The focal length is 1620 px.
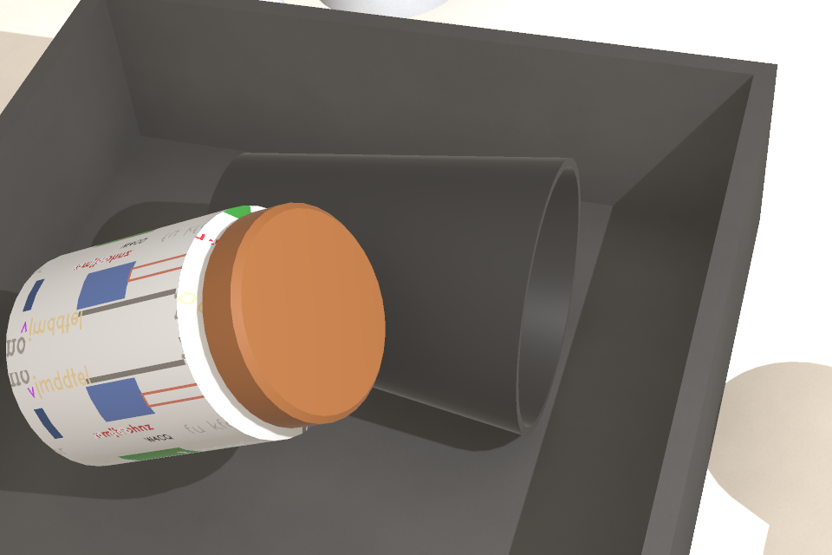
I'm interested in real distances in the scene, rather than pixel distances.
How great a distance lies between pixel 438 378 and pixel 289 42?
0.547 ft

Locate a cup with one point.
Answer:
(448, 265)

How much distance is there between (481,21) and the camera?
28.01 inches

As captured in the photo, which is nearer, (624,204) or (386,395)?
(386,395)

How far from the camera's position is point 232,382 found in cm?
44.0

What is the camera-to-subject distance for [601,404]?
554 millimetres

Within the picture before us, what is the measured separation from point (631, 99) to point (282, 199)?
14.1 cm

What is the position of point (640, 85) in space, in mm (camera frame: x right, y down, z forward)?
(80, -68, 575)

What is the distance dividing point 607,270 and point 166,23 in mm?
192

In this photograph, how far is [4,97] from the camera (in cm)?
69.8

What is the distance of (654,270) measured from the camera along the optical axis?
0.596 metres

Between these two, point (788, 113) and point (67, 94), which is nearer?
point (67, 94)

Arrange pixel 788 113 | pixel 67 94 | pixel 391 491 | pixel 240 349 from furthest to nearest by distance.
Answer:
pixel 788 113
pixel 67 94
pixel 391 491
pixel 240 349

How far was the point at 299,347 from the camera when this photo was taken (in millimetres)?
448

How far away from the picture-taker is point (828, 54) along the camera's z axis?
0.679 meters

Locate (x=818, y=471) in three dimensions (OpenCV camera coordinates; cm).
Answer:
(13.2, 6.4, 53.2)

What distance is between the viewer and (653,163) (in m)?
0.600

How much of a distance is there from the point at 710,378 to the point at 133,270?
170mm
